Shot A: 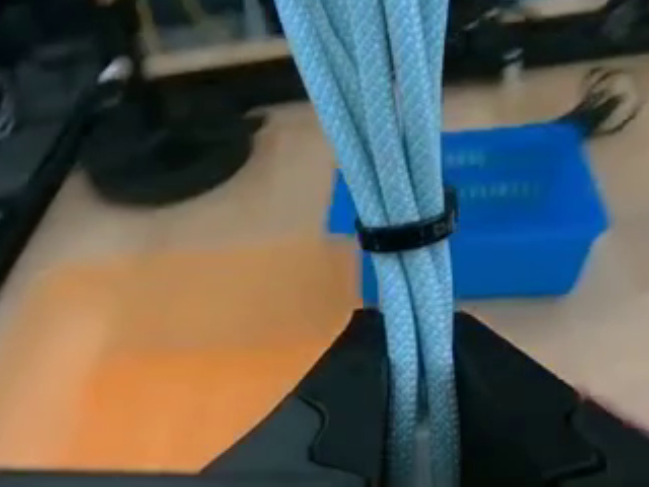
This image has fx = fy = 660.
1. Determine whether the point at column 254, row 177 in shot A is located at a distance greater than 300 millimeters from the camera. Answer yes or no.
yes
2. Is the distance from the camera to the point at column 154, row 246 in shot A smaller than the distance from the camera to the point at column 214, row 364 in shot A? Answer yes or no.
no
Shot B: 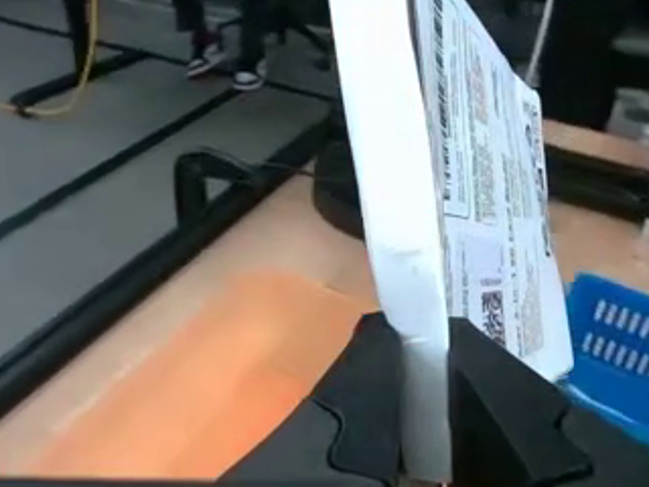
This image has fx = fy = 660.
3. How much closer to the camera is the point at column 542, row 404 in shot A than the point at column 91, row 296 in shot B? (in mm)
355 millimeters
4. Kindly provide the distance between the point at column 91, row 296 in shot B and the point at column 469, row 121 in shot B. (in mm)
355 millimeters
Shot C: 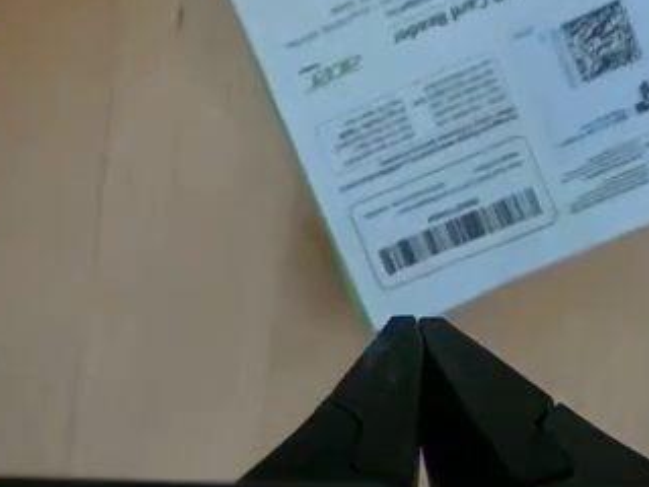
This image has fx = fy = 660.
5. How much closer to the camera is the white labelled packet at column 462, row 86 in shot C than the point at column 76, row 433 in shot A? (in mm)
226 millimeters
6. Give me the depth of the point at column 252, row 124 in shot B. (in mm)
2685 millimeters
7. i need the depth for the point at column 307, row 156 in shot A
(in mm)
557 millimeters
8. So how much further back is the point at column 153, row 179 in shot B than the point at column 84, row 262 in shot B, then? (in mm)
401 millimeters
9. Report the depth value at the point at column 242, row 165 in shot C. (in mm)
162 millimeters
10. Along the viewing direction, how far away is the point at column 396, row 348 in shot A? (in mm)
86 millimeters
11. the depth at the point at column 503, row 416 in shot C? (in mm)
70 millimeters
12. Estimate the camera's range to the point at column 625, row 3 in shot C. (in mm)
134 millimeters
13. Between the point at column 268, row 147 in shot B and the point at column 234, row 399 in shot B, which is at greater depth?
the point at column 268, row 147 in shot B
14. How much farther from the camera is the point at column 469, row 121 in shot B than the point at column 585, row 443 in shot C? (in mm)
63 millimeters
